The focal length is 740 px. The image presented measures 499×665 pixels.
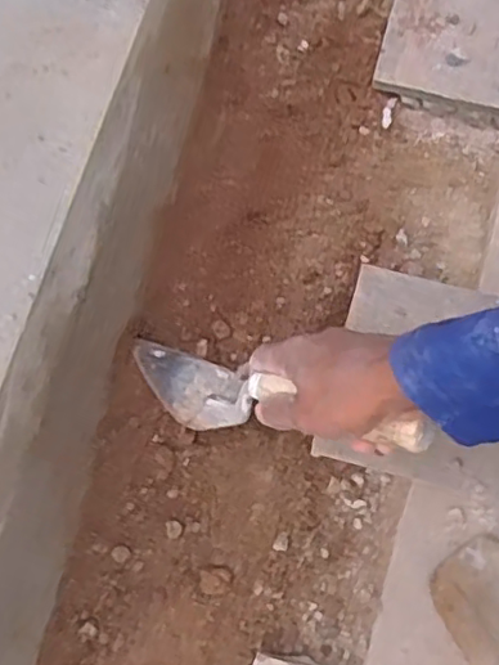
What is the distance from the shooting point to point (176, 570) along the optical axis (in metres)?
0.575

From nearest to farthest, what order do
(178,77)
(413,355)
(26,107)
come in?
(413,355) → (26,107) → (178,77)

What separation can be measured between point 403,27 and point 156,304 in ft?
0.966

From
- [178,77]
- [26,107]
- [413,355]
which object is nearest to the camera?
[413,355]

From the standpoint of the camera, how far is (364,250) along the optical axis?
2.005 ft

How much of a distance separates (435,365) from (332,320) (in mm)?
220

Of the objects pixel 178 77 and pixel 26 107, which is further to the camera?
pixel 178 77

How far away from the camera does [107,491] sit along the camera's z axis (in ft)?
2.000

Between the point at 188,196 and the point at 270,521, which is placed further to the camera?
the point at 188,196

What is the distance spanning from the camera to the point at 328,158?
63.3cm

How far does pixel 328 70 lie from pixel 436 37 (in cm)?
9.3

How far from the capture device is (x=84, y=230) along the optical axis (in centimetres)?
52.0

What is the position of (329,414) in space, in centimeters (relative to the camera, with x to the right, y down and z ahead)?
(4.8, 4.9, 42.3)

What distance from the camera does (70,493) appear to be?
22.16 inches

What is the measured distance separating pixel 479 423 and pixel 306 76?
376mm

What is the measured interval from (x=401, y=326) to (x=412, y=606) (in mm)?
211

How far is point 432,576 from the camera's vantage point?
0.503 meters

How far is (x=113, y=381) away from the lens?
1.952 ft

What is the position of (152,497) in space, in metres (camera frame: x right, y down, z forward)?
(-0.077, 0.137, 0.604)

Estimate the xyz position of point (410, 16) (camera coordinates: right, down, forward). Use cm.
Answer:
(13.3, -24.7, 61.6)

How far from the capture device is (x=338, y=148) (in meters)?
0.634

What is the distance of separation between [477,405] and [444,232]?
0.823ft

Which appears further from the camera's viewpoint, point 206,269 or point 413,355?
point 206,269
